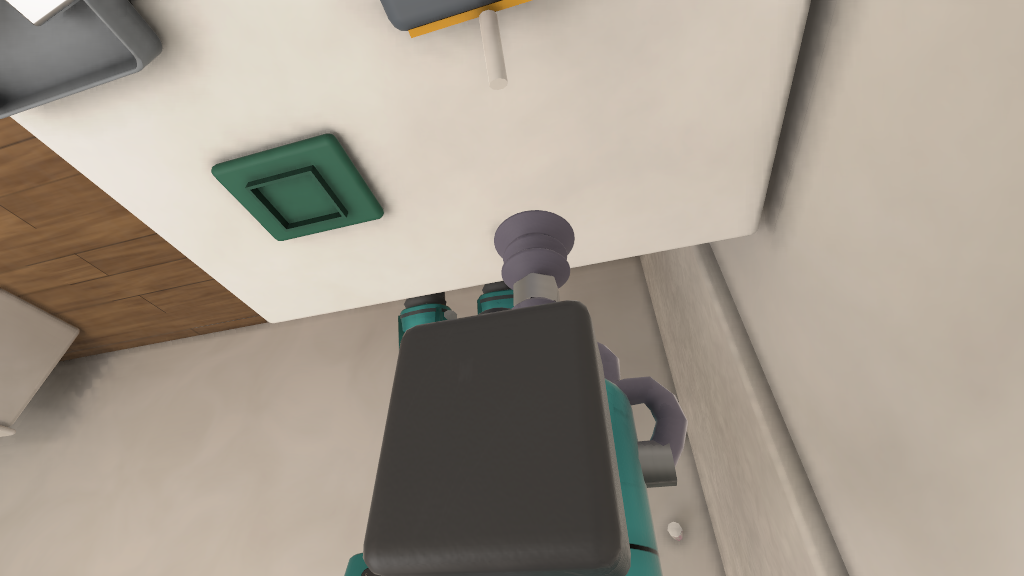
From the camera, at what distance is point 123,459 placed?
1.822m

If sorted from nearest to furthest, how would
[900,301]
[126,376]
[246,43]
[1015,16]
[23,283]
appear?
[1015,16], [900,301], [246,43], [23,283], [126,376]

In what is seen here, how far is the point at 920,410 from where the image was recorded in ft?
1.017

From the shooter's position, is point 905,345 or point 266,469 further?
point 266,469

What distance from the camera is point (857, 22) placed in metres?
0.302

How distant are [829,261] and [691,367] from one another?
2.236 ft

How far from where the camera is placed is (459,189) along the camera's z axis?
1.471 feet

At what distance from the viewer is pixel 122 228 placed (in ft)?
5.321

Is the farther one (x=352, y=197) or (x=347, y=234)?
(x=347, y=234)

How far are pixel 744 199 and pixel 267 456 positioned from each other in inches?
71.53

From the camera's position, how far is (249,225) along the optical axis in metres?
0.483

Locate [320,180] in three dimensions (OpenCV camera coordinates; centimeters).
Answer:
(-18.2, -10.2, 41.2)

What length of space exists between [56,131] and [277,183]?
0.190 m

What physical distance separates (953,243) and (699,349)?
671 millimetres

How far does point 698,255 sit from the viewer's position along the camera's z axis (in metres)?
0.778

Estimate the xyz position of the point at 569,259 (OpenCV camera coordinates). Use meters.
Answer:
(0.071, -0.035, 0.534)

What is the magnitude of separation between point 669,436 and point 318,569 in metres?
1.636

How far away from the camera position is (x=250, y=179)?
41.7 centimetres

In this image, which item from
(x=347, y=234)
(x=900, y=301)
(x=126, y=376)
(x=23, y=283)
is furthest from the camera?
(x=126, y=376)

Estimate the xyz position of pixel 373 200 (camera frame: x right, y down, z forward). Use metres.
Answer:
(-0.142, -0.090, 0.444)

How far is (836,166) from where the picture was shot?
1.173ft

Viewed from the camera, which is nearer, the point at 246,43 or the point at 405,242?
the point at 246,43

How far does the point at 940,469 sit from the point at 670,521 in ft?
3.337
